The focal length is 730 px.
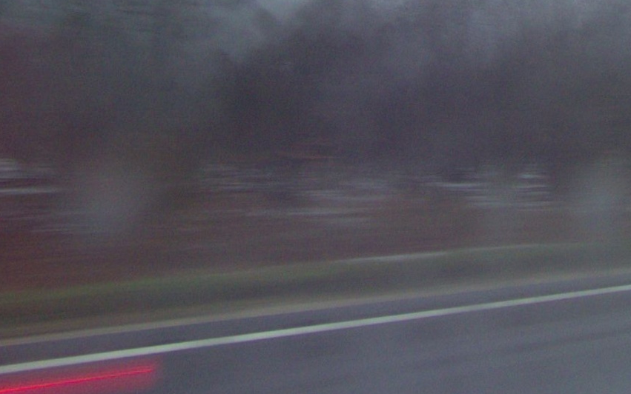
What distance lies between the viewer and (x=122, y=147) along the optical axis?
2.16 meters

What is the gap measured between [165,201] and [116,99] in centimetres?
32

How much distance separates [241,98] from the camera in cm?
228

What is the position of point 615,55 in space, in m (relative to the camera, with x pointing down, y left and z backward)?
(-3.60, -7.95, -18.40)

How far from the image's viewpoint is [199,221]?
7.42 feet

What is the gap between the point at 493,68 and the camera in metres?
17.2

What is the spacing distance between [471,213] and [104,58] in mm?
11694

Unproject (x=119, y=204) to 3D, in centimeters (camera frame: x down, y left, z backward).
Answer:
(1, 55, -215)

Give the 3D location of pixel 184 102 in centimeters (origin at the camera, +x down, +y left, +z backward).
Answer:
(-28, 40, -230)

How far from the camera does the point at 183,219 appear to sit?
224cm

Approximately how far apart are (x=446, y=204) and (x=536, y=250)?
4.69 meters

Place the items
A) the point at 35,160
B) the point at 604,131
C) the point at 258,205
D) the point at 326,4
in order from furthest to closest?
the point at 604,131 → the point at 326,4 → the point at 258,205 → the point at 35,160

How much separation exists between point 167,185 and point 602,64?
73.4 ft

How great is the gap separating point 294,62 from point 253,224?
1380cm

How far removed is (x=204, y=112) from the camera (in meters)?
2.31

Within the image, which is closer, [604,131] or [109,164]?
[109,164]

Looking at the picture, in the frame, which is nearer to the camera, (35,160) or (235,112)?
(35,160)

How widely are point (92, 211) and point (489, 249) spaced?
21.9 feet

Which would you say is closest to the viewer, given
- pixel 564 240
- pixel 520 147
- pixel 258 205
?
pixel 258 205

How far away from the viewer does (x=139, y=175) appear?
7.19 feet

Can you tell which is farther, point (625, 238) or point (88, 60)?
point (625, 238)

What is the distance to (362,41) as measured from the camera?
13968 millimetres

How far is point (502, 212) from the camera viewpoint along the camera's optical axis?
46.3 ft
